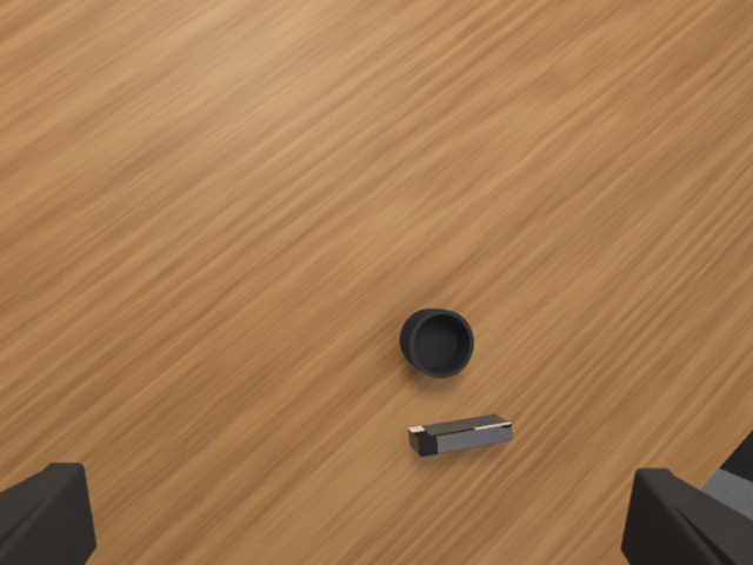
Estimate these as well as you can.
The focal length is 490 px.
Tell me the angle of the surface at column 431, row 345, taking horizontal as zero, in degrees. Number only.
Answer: 0
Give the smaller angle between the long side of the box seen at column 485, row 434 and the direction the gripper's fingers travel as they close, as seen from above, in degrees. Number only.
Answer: 6
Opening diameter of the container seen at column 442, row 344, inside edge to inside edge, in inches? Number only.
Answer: 1.2
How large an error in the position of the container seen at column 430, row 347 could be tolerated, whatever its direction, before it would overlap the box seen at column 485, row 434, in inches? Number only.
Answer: 1.1
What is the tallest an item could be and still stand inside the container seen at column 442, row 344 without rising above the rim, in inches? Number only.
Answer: 0.6
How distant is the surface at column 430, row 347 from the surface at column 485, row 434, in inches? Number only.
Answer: 2.0
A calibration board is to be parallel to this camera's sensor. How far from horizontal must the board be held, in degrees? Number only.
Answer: 14
